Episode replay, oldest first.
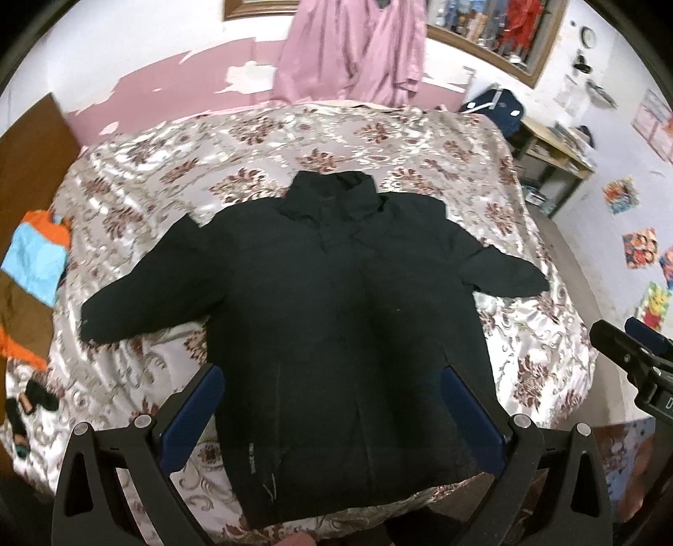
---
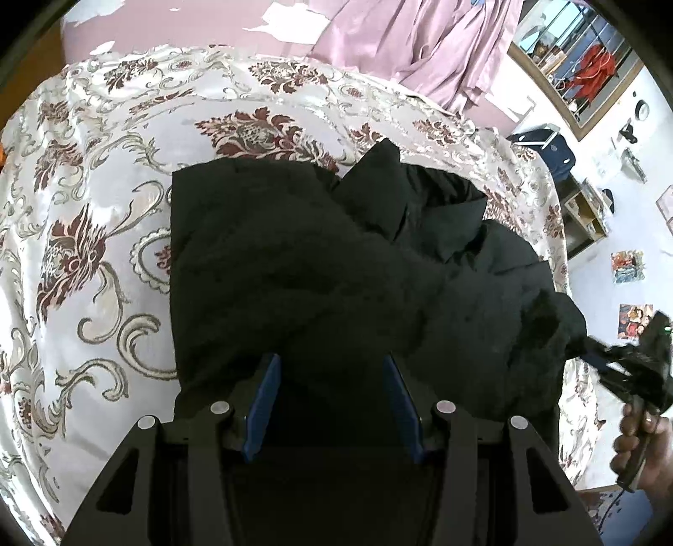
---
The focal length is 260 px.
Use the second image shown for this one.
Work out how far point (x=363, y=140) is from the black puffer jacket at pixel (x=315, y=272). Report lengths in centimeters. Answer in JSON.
{"value_cm": 45.0}
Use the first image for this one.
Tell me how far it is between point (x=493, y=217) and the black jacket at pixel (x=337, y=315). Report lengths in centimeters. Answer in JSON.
{"value_cm": 74.9}
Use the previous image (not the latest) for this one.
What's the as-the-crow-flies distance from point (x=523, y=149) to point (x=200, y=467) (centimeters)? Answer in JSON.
{"value_cm": 174.6}
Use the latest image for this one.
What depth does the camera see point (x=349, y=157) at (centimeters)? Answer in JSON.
{"value_cm": 35.1}
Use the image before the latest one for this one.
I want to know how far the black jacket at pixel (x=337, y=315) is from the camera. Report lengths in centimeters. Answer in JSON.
{"value_cm": 46.5}
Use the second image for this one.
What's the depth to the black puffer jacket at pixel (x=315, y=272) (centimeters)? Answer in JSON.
{"value_cm": 16.4}
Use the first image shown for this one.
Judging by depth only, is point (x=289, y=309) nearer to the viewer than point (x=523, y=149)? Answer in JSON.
{"value": true}
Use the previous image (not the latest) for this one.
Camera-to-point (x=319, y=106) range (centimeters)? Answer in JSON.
{"value_cm": 90.1}
